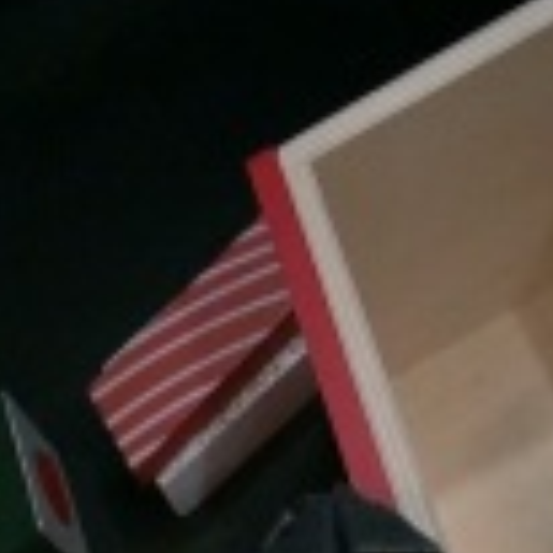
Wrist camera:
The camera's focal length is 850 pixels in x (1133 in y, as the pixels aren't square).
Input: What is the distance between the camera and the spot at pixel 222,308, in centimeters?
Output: 23.8 cm
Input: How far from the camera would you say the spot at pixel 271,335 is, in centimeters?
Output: 23.2 cm
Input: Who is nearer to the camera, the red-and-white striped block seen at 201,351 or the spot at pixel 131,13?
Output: the red-and-white striped block seen at 201,351
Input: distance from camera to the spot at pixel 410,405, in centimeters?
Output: 23.7 cm
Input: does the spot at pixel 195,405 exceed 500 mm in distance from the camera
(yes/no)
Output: no
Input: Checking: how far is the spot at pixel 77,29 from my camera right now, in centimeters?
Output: 34.7 cm
